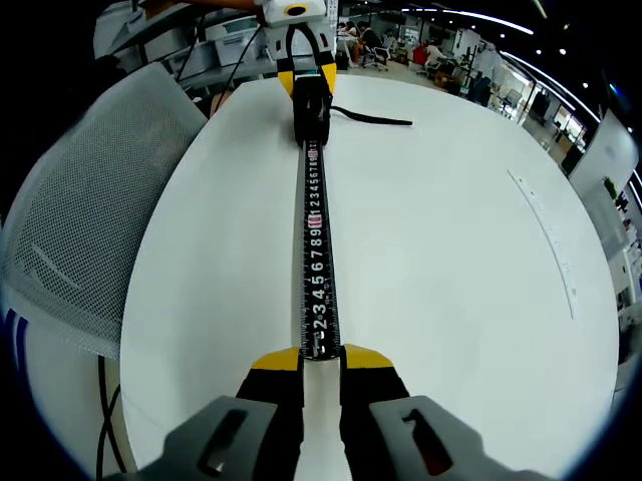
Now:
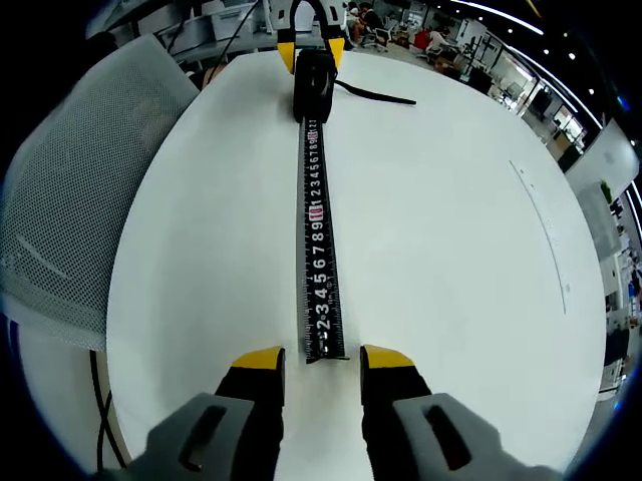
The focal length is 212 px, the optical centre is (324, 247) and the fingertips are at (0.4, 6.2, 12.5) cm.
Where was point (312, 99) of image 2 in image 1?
[310, 123]
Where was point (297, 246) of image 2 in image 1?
[295, 249]
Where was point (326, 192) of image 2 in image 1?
[325, 204]
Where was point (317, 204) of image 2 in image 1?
[316, 214]
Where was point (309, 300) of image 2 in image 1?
[306, 300]
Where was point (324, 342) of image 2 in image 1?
[319, 341]
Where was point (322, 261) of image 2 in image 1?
[320, 264]
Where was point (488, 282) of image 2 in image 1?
[485, 288]
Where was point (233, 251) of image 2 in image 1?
[240, 265]
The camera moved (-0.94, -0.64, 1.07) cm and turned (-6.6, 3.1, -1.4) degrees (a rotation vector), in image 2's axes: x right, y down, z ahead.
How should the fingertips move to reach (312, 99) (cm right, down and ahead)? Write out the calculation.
In image 1: (310, 123)
Lens distortion: too large to triangulate
Depth ≈ 19.0 cm
Right of the camera ≈ -1.3 cm
Down from the camera ≈ -16.1 cm
From the fingertips = (right, down, depth) - fingertips = (-1.3, -16.1, 19.0) - (0.4, 6.2, 12.5) = (-1.7, -22.3, 6.5) cm
Would closing now pinch that exact spot? no
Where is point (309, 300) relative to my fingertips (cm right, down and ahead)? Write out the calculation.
In image 1: (306, 300)
Lens distortion: too large to triangulate
Depth ≈ 13.1 cm
Right of the camera = (x - centre x) · depth / focal length = (309 - 324) · 13.1 / 212 = -0.9 cm
Down from the camera = (y - centre y) · depth / focal length = (300 - 247) · 13.1 / 212 = 3.3 cm
From the fingertips = (right, down, depth) - fingertips = (-0.9, 3.3, 13.1) - (0.4, 6.2, 12.5) = (-1.3, -2.9, 0.6) cm
Would closing now pinch that exact spot? no
